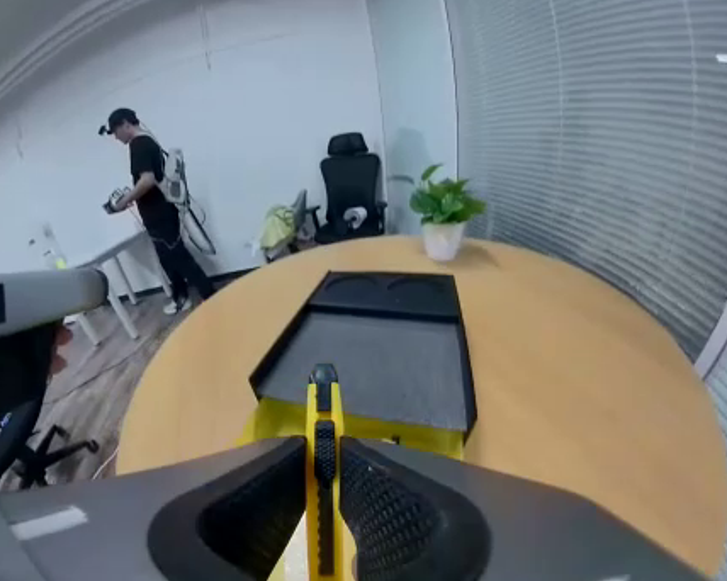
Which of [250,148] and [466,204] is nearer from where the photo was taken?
[466,204]

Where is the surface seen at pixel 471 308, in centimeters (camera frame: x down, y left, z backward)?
(3.2, -20.3, -47.4)

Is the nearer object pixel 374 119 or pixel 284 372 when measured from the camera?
pixel 284 372

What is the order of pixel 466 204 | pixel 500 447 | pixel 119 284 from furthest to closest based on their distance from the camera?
pixel 119 284 → pixel 466 204 → pixel 500 447

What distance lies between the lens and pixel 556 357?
0.347 metres

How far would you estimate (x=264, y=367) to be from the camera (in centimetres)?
24.6

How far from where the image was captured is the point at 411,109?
141.7cm

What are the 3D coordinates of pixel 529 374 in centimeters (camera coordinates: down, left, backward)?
(11.3, -23.4, -32.5)

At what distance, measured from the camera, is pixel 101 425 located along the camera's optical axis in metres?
0.878

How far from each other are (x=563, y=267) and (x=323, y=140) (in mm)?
2146

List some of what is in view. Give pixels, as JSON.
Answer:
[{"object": "yellow utility knife", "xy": [321, 488]}]

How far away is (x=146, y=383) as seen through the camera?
12.32 inches

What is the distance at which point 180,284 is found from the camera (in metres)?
1.928

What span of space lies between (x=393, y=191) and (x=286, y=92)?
4.161ft

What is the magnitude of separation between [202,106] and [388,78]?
1.581m

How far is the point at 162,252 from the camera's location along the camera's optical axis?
5.370 ft

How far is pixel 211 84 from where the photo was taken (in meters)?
1.674

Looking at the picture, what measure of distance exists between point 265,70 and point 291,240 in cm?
153.5
